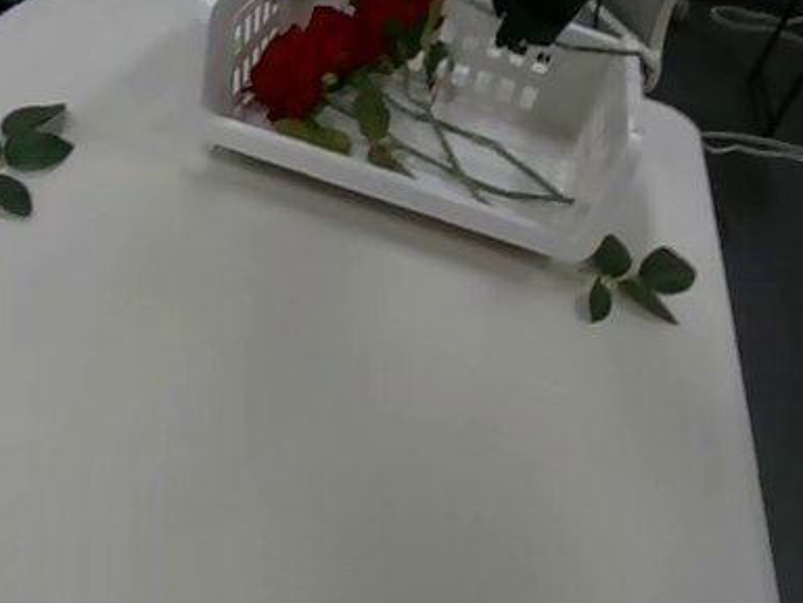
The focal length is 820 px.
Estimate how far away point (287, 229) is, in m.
0.648
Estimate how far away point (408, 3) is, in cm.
78.1
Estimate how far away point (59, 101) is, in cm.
69.4
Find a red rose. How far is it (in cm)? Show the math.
Location: (398, 15)
Edge pixels: (355, 6), (425, 20)
Size in pixels = √((425 − 355)² + (20 − 6)²) = 71 px
Physical size ≈ 6.9 cm
Depth = focal length × physical size / size in pixels = 820 × 6.9 / 71 = 79.7 cm
